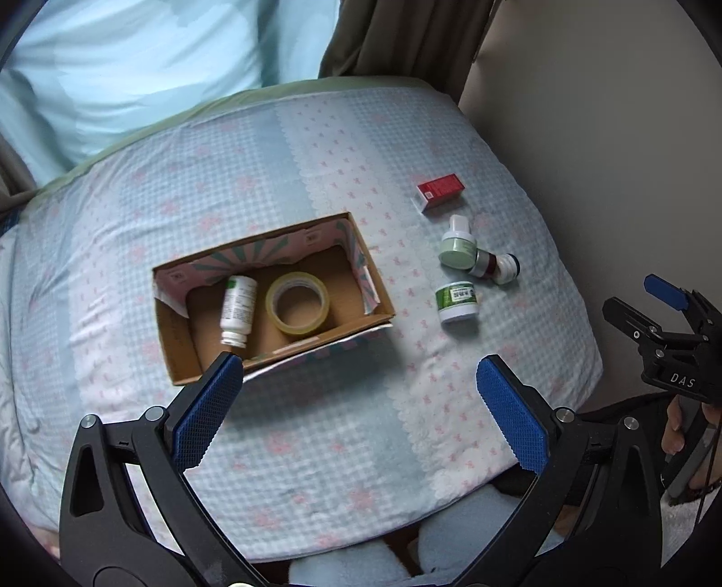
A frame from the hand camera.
the green-labelled white jar located at (455,302) or the red carton located at (440,190) in front: the green-labelled white jar
the spot at (263,167) or the blue checked sheet located at (317,433) in front: the blue checked sheet located at (317,433)
the pale green jar located at (457,244) or the white pill bottle located at (238,310) in front: the white pill bottle
the open cardboard box located at (381,304) or the spot at (589,168) in front: the open cardboard box located at (381,304)
farther from viewpoint the spot at (330,484) vs the spot at (150,286): the spot at (150,286)
